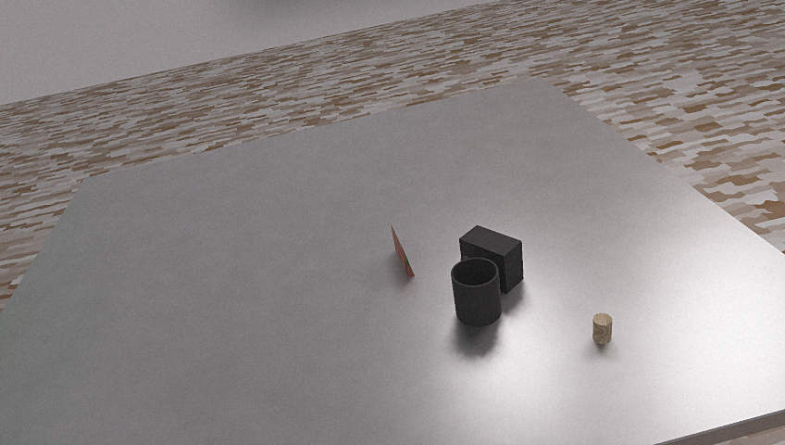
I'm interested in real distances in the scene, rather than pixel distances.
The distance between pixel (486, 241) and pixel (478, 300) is 116 mm.
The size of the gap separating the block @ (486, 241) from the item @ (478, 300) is 13 mm.
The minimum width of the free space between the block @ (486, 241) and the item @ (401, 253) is 83 mm.
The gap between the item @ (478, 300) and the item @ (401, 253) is 93 mm.
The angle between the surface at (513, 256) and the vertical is 1°.
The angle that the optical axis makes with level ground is 32°.
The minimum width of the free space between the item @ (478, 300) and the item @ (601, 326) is 134 mm.
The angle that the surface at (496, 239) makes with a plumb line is 90°.
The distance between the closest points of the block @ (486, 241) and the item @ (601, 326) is 150 mm.
